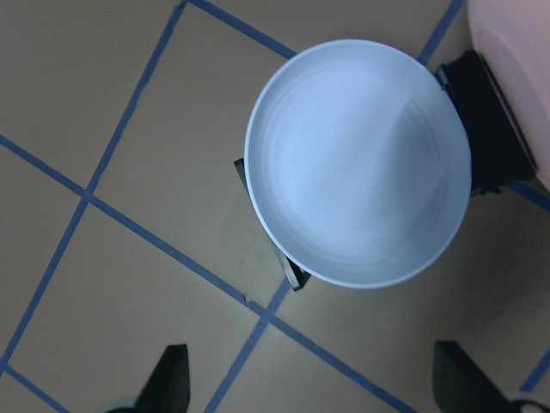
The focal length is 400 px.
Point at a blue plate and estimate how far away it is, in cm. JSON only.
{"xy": [357, 163], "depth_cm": 36.4}
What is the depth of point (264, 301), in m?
0.421
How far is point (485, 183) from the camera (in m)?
0.339
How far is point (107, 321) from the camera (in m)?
0.455
